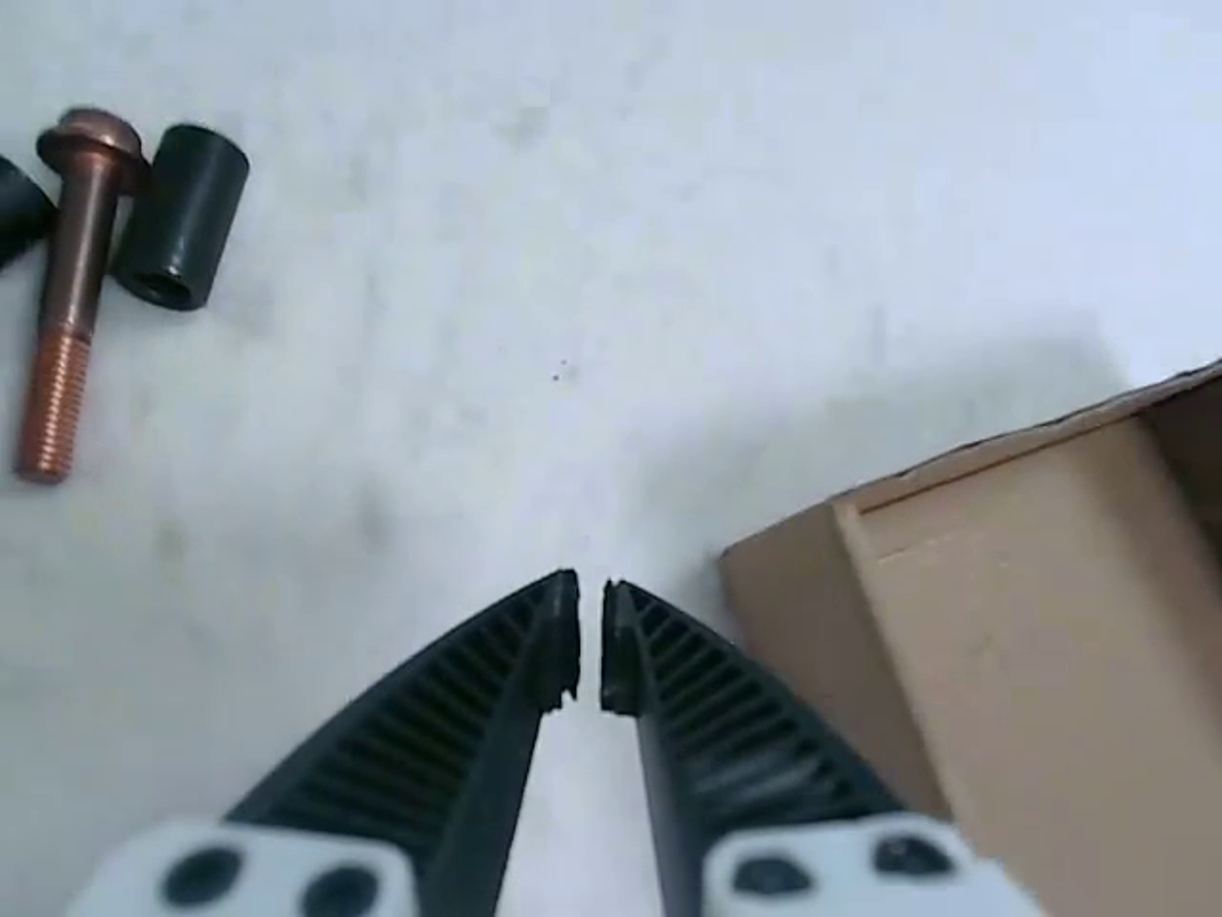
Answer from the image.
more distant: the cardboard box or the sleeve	cardboard box
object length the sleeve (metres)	0.037
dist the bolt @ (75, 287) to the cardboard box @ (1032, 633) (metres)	0.220
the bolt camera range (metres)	0.160
